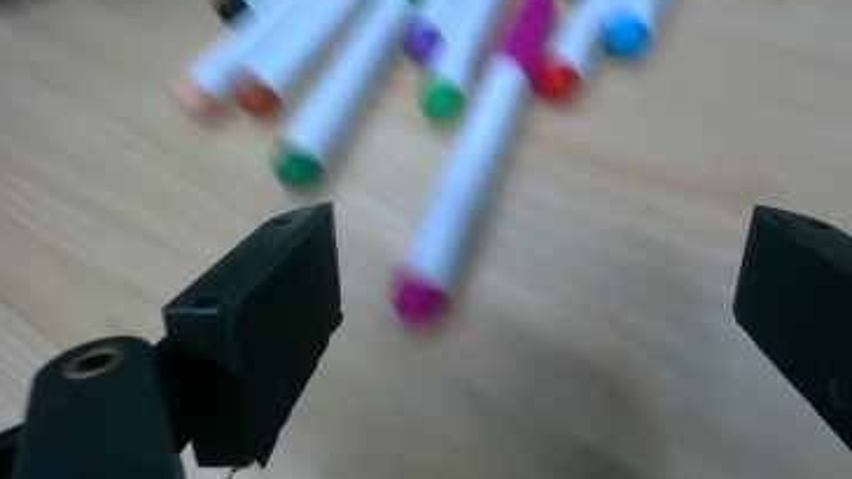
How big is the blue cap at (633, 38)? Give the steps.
Real size ≈ 1.6 cm
Endpoints: (605, 38), (650, 38)
Size in the image = 650 - 605 = 45 px
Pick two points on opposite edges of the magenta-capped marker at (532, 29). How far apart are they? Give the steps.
Real size ≈ 1.5 cm
Endpoints: (511, 21), (548, 36)
Size in the image = √((548 - 511)² + (36 - 21)²) = 40 px
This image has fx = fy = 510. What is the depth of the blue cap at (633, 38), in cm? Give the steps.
Distance = focal length · real size / size in the image = 510 · 1.6 / 45 = 18.1 cm
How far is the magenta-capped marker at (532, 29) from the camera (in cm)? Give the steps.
Distance = focal length · real size / size in the image = 510 · 1.5 / 40 = 19.1 cm
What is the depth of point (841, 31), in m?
0.182
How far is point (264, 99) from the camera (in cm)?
17.7
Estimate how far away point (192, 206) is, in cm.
15.6
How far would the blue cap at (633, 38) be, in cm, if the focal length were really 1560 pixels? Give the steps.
Distance = focal length · real size / size in the image = 1560 · 1.6 / 45 = 55.5 cm
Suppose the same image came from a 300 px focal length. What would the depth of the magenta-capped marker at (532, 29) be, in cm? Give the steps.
Distance = focal length · real size / size in the image = 300 · 1.5 / 40 = 11.2 cm
